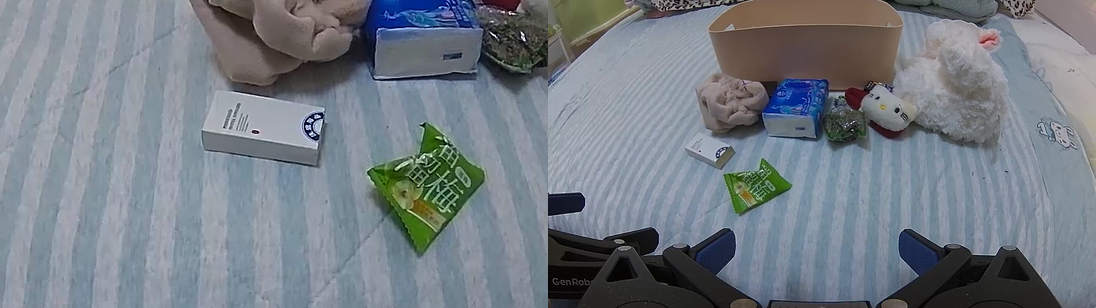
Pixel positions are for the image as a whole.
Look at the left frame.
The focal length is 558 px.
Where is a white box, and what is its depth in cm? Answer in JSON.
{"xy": [264, 129], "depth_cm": 27.5}
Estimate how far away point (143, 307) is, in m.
0.242
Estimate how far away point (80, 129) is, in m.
0.301
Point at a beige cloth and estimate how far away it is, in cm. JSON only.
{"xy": [282, 18], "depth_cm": 26.5}
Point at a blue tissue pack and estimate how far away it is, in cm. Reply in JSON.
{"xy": [421, 18], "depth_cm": 29.3}
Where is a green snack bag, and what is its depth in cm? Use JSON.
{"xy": [427, 191], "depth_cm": 25.9}
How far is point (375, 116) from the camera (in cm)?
29.9
